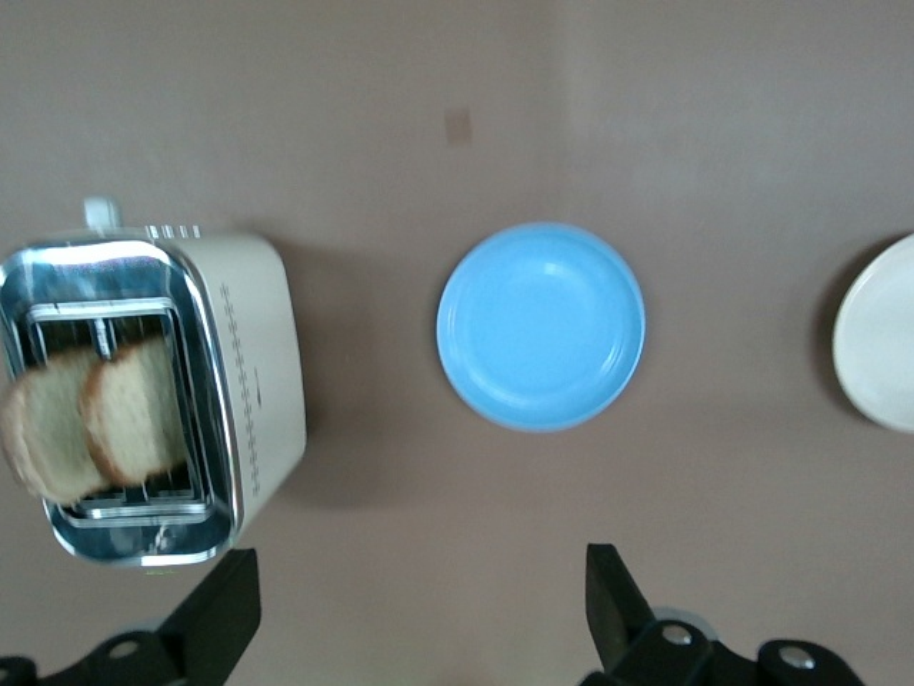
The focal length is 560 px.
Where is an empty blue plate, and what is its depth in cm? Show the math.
Position in the image: (540, 326)
Opposite edges: (436, 327), (646, 327)
Size in the image = 646 - 436 = 210 px
Real size ~ 20.1 cm
Distance from the camera = focal length * real size / size in the image = 560 * 20.1 / 210 = 53.6 cm
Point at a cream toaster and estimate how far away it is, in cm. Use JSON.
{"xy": [257, 372], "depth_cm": 44.9}
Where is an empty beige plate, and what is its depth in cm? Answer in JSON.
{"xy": [886, 336], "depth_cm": 52.9}
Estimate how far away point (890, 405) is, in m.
0.546
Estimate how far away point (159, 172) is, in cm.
53.1
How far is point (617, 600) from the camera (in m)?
0.119
